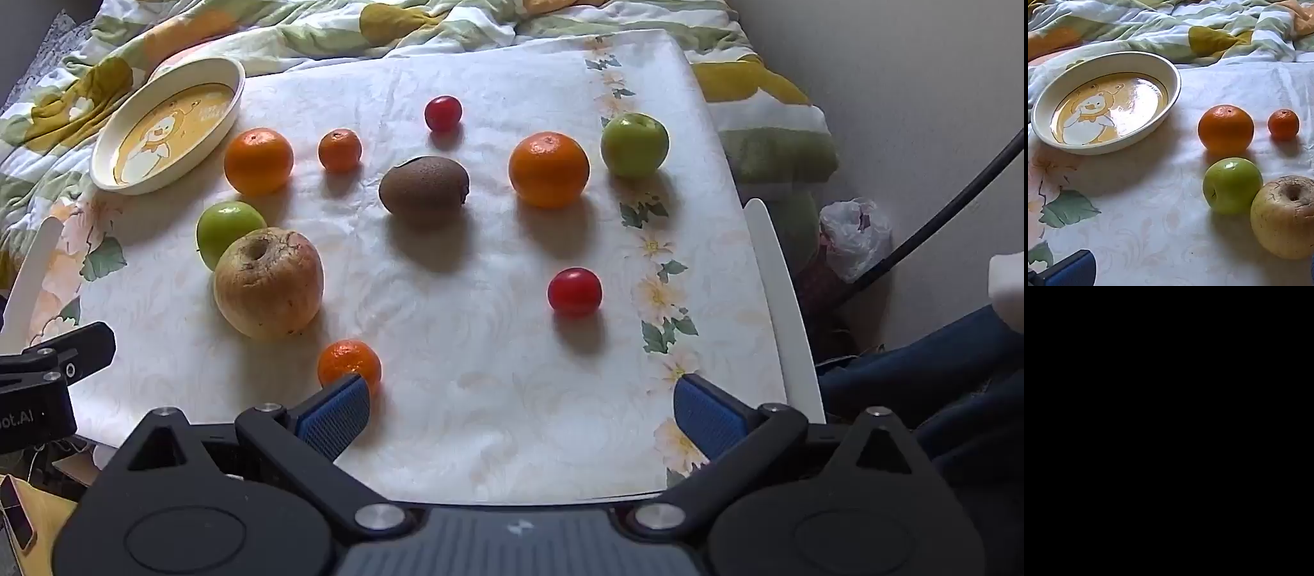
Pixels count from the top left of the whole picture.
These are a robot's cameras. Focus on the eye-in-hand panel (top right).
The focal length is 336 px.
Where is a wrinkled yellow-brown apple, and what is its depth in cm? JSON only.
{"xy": [1293, 218], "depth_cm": 24.0}
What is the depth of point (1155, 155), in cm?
36.7
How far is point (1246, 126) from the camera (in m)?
0.338
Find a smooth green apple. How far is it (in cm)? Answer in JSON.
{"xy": [1231, 186], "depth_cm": 28.3}
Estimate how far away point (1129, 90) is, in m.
0.437
